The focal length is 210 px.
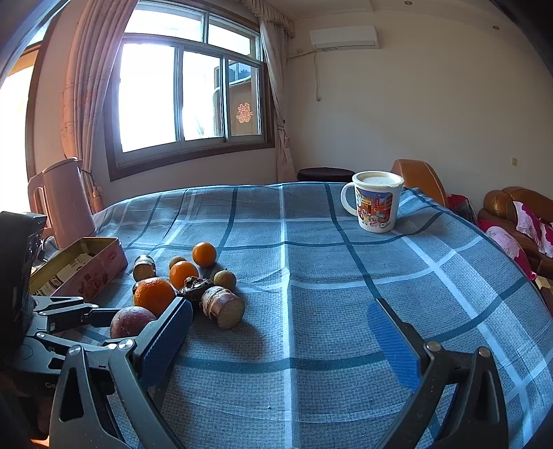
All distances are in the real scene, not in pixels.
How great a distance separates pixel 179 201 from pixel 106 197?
36.15 inches

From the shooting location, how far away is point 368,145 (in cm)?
206.0

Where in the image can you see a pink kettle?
(64, 203)

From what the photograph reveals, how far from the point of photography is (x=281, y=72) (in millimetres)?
1877

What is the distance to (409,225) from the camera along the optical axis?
0.34m

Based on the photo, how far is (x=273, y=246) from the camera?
0.33 m

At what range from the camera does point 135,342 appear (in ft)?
0.21

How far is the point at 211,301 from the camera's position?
182 millimetres

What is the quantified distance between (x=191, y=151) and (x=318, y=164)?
1547 millimetres

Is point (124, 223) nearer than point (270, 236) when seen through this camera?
No

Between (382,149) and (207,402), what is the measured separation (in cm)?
248.9

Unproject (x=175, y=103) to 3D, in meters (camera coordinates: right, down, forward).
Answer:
(-0.788, -1.022, 1.231)

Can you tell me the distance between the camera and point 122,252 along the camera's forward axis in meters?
0.28

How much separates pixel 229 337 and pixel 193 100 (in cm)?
184.4

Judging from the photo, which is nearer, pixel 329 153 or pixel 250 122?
pixel 250 122

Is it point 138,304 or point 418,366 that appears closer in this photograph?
point 418,366

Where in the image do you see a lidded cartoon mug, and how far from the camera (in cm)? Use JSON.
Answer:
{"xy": [376, 203], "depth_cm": 33.4}

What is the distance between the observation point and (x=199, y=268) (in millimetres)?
282

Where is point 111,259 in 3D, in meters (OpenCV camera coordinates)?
(-0.260, 0.033, 0.252)
